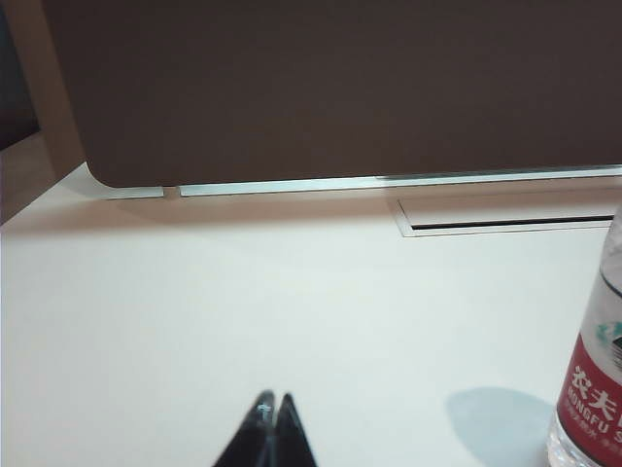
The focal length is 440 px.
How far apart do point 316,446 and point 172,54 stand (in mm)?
454

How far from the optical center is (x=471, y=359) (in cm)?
32.8

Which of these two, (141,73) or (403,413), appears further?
(141,73)

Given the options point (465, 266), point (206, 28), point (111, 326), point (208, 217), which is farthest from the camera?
point (208, 217)

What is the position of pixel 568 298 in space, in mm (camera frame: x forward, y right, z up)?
(389, 218, -56)

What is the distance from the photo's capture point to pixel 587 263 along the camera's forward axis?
0.44 meters

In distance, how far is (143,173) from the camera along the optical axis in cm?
60.0

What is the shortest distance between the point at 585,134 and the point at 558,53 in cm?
12.5

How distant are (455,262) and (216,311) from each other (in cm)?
24.0

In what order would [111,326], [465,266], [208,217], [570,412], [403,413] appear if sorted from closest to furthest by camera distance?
[570,412] < [403,413] < [111,326] < [465,266] < [208,217]

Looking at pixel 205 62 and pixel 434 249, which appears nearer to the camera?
pixel 434 249

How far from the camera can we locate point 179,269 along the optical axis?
461 millimetres

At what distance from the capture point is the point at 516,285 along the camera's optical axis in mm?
409

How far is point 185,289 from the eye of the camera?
1.401 ft

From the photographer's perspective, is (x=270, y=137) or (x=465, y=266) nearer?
(x=465, y=266)

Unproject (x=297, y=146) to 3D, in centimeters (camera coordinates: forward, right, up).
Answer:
(58.6, -2.8, 11.8)

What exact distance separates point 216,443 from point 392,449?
108 mm

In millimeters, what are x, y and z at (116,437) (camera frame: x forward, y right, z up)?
(281, -129, -128)

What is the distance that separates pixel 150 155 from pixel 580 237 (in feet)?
1.74

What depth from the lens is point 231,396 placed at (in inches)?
12.12

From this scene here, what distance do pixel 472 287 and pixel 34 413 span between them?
1.184ft

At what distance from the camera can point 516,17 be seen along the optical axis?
512 millimetres

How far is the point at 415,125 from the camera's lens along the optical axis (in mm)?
577
